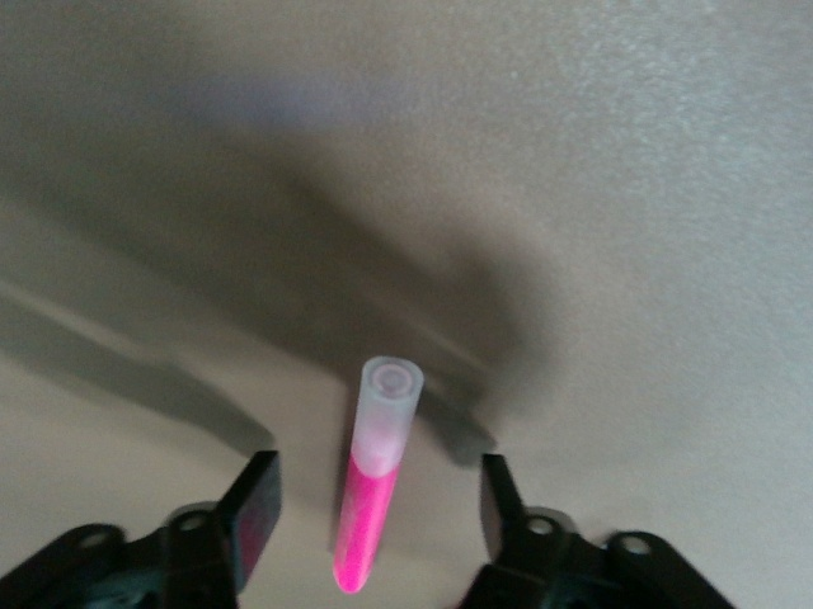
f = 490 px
Robot, how far are your fingertips from the pink marker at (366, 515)? Answer: 0.3 inches.
